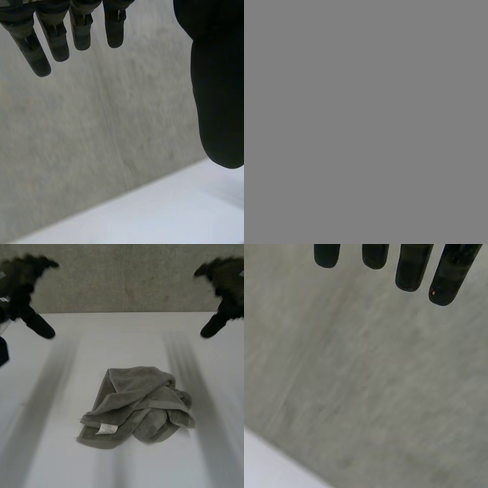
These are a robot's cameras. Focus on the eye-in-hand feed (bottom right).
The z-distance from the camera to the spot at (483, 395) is six hundred sixty millimetres.
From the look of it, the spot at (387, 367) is six hundred eighty-seven millimetres from the camera.
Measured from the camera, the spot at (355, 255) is six hundred ninety-six millimetres away.
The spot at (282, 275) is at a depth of seven hundred twenty-four millimetres.
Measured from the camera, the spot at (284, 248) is seven hundred twenty-three millimetres away.
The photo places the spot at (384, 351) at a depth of six hundred eighty-eight millimetres.
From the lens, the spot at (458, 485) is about six hundred seventy millimetres away.
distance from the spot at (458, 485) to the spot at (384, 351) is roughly three hundred twenty-three millimetres
